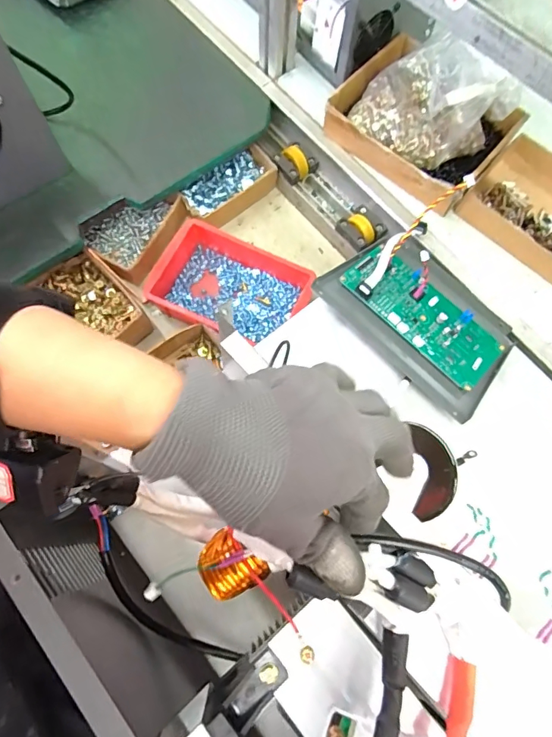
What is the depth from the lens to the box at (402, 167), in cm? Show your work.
Edge pixels: (351, 75), (488, 167)
True span across the view ≈ 21.3 cm
Span in pixels = sqrt((488 - 351)^2 + (167 - 75)^2) = 165 px
Focal length ≈ 440 px
Depth = focal length * true span / span in pixels = 440 * 21.3 / 165 = 56.8 cm
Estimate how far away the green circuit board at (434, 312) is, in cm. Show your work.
Edge pixels: (360, 258), (488, 371)
True span across the view ≈ 20.4 cm
Span in pixels = sqrt((488 - 360)^2 + (371 - 258)^2) = 171 px
Depth = focal length * true span / span in pixels = 440 * 20.4 / 171 = 52.5 cm
